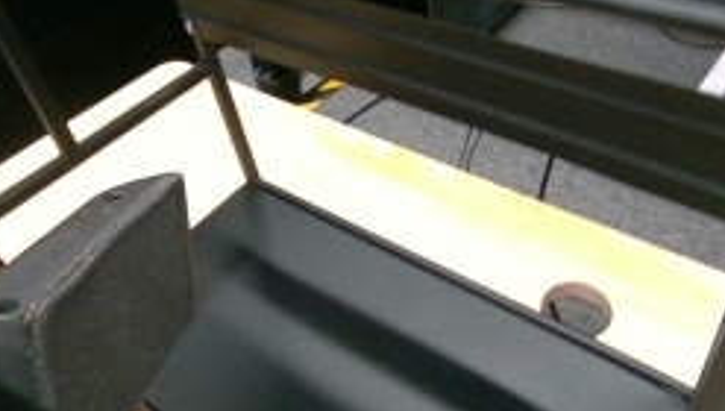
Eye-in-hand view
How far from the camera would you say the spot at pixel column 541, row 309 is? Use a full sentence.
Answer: From the viewpoint of this photo, the spot at pixel column 541, row 309 is 426 millimetres away.
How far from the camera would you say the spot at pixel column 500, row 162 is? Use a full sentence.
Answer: From the viewpoint of this photo, the spot at pixel column 500, row 162 is 1499 millimetres away.
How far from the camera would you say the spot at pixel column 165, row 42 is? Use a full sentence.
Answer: From the viewpoint of this photo, the spot at pixel column 165, row 42 is 1466 millimetres away.
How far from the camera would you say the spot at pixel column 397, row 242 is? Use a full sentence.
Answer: From the viewpoint of this photo, the spot at pixel column 397, row 242 is 484 millimetres away.
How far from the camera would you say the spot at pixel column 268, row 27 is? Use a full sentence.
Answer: From the viewpoint of this photo, the spot at pixel column 268, row 27 is 359 millimetres away.
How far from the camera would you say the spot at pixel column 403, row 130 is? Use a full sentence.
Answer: From the viewpoint of this photo, the spot at pixel column 403, row 130 is 1658 millimetres away.
